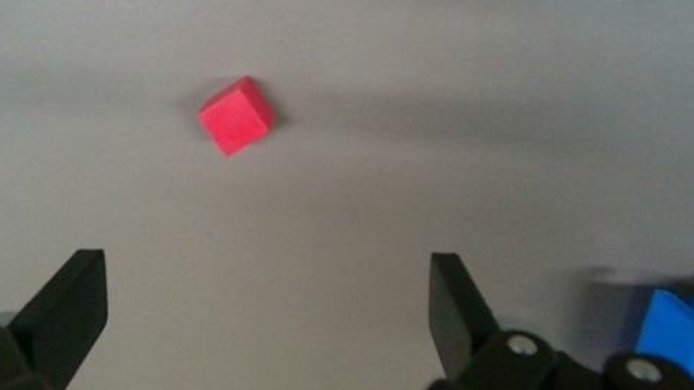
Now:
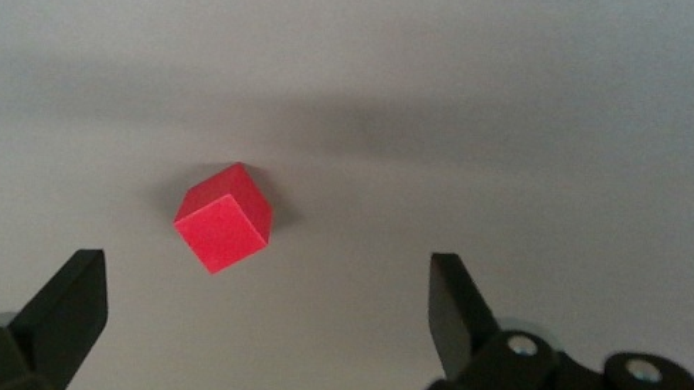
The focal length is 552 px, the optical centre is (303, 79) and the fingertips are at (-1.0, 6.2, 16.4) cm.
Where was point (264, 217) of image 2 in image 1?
[266, 114]
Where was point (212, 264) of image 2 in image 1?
[226, 147]
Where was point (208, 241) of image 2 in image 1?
[223, 128]
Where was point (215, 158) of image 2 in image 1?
[228, 73]
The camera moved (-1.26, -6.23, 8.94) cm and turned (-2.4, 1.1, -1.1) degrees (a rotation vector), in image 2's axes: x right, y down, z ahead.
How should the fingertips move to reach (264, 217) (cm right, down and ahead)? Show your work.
In image 1: (266, 114)
Lens distortion: small
Corrected for the turn = (266, 114) rotated by (2.4, -1.1, 1.1) degrees = (255, 90)
Parallax in y = 90 - 217 = -127 px
Pixels from centre = 90 - 79 = 11 px
Depth = (focal length × move down - pixels from centre × move ahead) / parallax = (552 × (-6.23) - 11 × 8.94) / (-127) = (-3438.96 - 98.34) / (-127) = -3537.3 / (-127) = 27.9 cm
Right of the camera = (x - centre x) × depth / focal length = (264 - 303) × 27.9 / 552 = -2.0 cm
Down from the camera = (y - centre y) × depth / focal length = (217 - 79) × 27.9 / 552 = 7.0 cm
From the fingertips = (right, down, depth) - fingertips = (-2.0, 7.0, 27.9) - (-1.0, 6.2, 16.4) = (-1.0, 0.8, 11.5) cm
Between the fingers? no
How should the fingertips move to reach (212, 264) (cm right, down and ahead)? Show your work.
In image 1: (226, 147)
Lens distortion: small
Corrected for the turn = (226, 147) rotated by (2.4, -1.1, 1.1) degrees = (214, 122)
Parallax in y = 122 - 264 = -142 px
Pixels from centre = 122 - 79 = 43 px
Depth = (focal length × move down - pixels from centre × move ahead) / parallax = (552 × (-6.23) - 43 × 8.94) / (-142) = (-3438.96 - 384.42) / (-142) = -3823.38 / (-142) = 26.9 cm
Right of the camera = (x - centre x) × depth / focal length = (212 - 303) × 26.9 / 552 = -4.4 cm
Down from the camera = (y - centre y) × depth / focal length = (264 - 79) × 26.9 / 552 = 9.0 cm
From the fingertips = (right, down, depth) - fingertips = (-4.4, 9.0, 26.9) - (-1.0, 6.2, 16.4) = (-3.4, 2.8, 10.5) cm
Between the fingers? no
